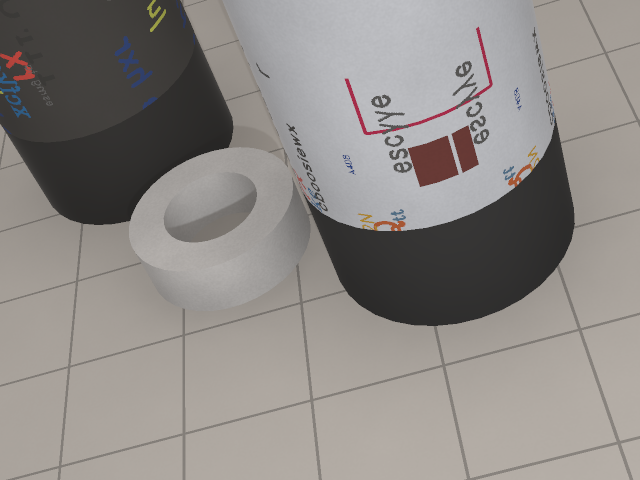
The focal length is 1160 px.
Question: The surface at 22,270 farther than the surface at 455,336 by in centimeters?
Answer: By about 7.9 centimetres.

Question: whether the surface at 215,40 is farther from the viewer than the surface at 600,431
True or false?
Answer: true

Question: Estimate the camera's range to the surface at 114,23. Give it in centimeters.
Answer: That's 36.7 centimetres.

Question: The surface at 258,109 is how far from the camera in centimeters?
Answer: About 43.8 centimetres from the camera.

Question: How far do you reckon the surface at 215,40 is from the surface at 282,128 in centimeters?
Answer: It comes to 18.3 centimetres.

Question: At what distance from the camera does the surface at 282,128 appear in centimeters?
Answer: Close to 30.8 centimetres.

